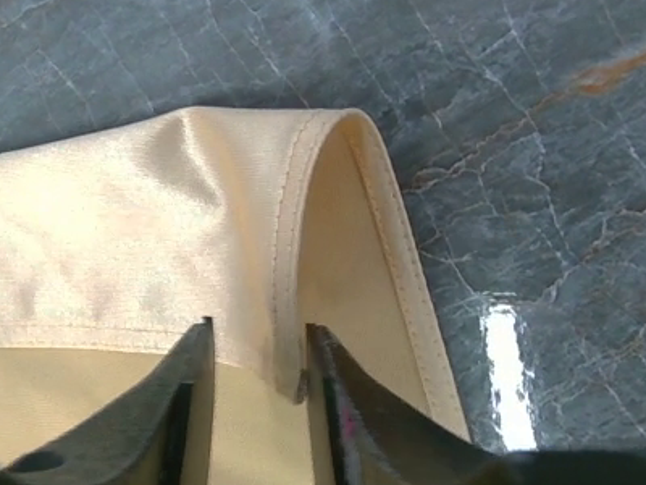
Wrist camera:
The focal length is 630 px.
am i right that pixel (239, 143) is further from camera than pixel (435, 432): Yes.
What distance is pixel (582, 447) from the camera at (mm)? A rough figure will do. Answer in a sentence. The depth of pixel (582, 447) is 159 millimetres.
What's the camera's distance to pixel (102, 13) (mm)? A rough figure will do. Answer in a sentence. The depth of pixel (102, 13) is 165 millimetres.
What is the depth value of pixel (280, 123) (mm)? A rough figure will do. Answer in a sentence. The estimated depth of pixel (280, 123) from the camera is 154 millimetres.
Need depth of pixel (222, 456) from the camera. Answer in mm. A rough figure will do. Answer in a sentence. Along the camera's viewing axis, pixel (222, 456) is 171 millimetres out.
